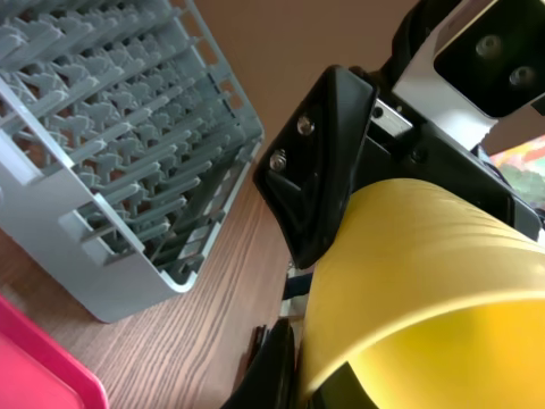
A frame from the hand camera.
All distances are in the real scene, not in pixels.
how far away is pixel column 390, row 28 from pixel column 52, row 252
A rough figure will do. 28 inches
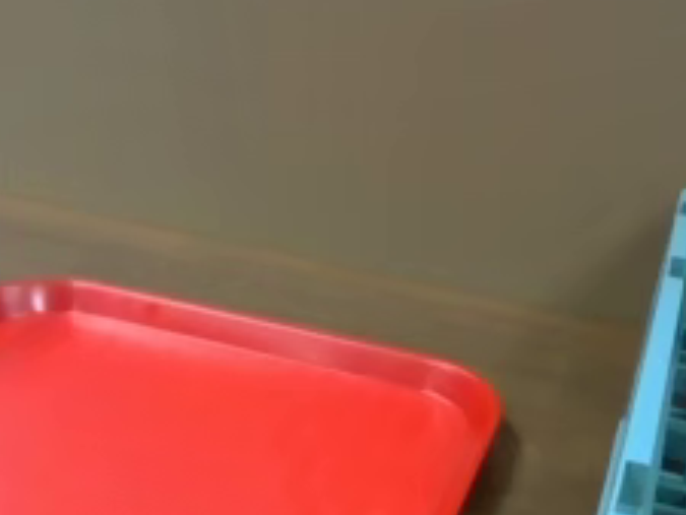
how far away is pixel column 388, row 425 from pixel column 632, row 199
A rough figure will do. 9 inches
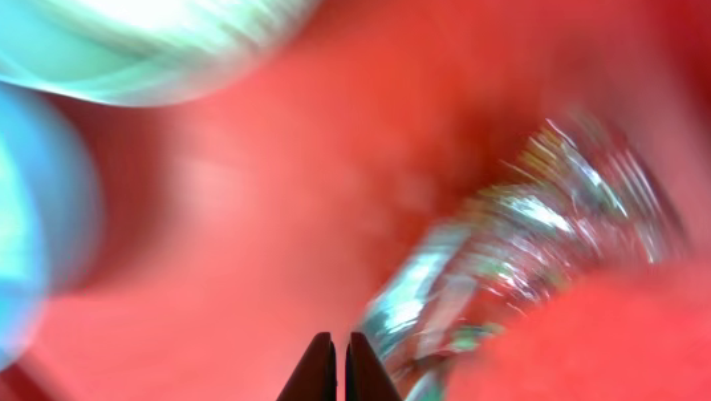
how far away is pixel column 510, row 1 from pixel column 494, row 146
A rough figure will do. 2 inches
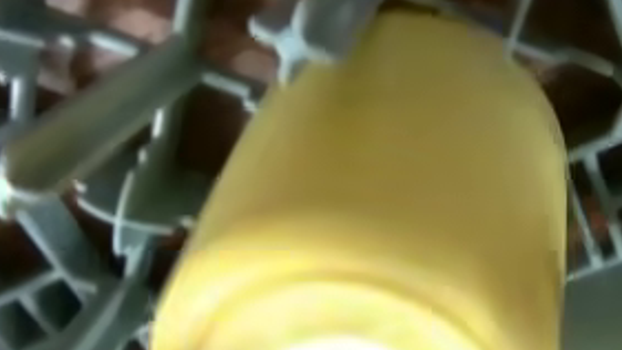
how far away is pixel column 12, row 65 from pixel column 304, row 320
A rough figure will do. 5 inches
